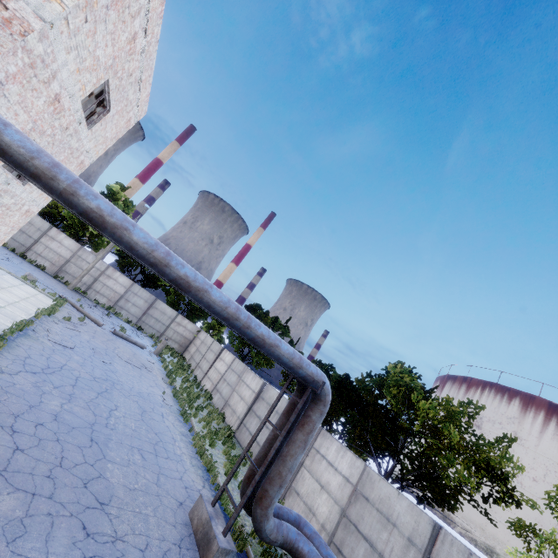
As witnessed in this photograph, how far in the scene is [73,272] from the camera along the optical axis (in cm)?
2722

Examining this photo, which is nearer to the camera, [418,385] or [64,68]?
[64,68]

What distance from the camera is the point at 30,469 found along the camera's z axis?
5988 millimetres

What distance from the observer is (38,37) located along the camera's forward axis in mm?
6570

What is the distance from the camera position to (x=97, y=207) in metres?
5.27

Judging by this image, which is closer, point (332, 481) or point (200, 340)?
point (332, 481)

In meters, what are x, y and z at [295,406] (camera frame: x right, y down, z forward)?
(0.51, 4.06, 8.86)

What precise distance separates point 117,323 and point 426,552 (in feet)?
86.0

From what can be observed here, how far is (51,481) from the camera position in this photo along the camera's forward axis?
6.05 m

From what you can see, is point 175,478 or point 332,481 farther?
point 332,481

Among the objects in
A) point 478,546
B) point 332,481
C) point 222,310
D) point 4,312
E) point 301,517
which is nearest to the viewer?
point 222,310

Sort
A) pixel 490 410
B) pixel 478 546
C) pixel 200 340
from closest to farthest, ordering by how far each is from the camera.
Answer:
pixel 200 340
pixel 478 546
pixel 490 410

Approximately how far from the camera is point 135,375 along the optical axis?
15930 millimetres

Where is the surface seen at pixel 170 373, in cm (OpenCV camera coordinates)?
(-771, 672, 1983)

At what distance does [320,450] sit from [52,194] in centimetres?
1354

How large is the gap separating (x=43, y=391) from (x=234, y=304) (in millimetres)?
7322

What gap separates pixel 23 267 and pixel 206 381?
17.2 metres

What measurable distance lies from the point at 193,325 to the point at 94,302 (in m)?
10.3

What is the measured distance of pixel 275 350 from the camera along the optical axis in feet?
24.1

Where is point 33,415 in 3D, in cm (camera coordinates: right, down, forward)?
(-664, 369, 755)

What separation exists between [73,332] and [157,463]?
1038 cm

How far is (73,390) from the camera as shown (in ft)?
33.1

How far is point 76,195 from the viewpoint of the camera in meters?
5.10
